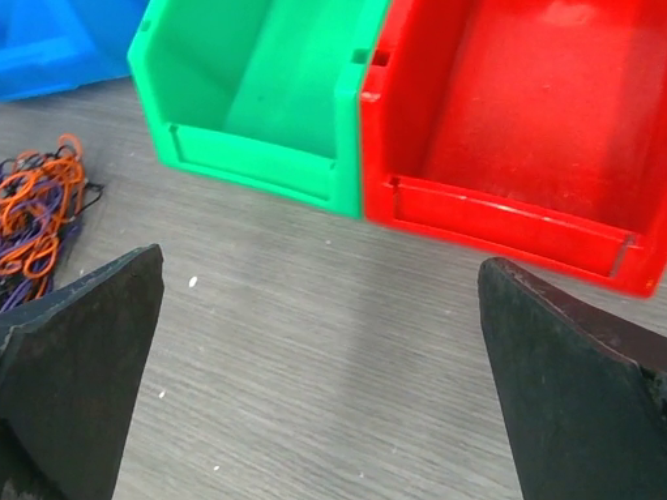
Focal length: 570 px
<question>Would the left arm have the shorter reach to the red bin at (550, 101), if arms stood at the photo's left and right edges?</question>
<answer>No.</answer>
<question>Turned upside down by a half turn, would the image show the red bin at (550, 101) in its right half?</question>
<answer>No.</answer>
